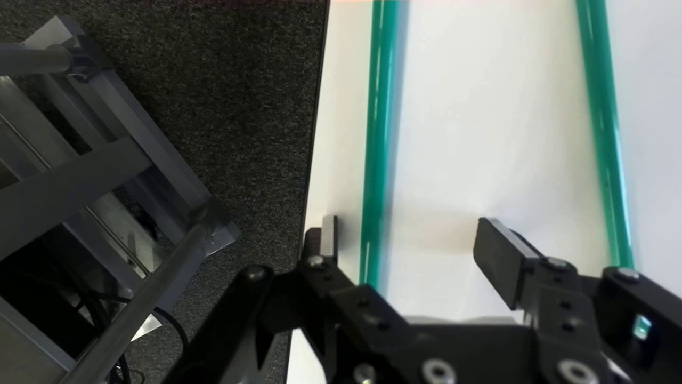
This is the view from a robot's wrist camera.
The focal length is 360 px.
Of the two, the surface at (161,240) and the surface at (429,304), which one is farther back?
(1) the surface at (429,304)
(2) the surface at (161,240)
2
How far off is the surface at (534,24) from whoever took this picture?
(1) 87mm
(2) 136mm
2
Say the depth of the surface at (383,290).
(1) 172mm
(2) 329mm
1
